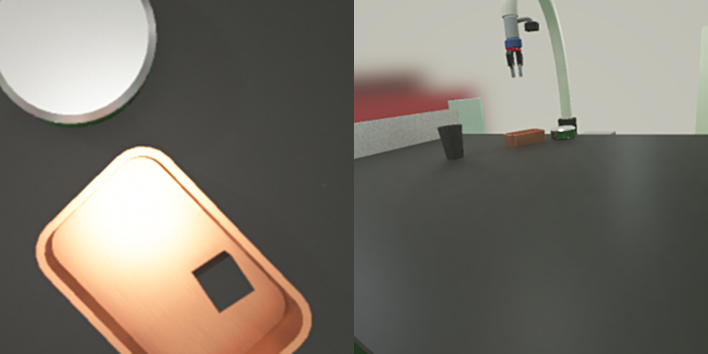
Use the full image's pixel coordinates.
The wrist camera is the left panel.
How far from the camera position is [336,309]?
348 millimetres

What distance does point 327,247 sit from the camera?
348mm

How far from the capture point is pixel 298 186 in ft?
1.136

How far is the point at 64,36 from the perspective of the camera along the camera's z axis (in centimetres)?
30.0

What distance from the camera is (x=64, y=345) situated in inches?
13.19

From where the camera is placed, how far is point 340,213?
1.142ft
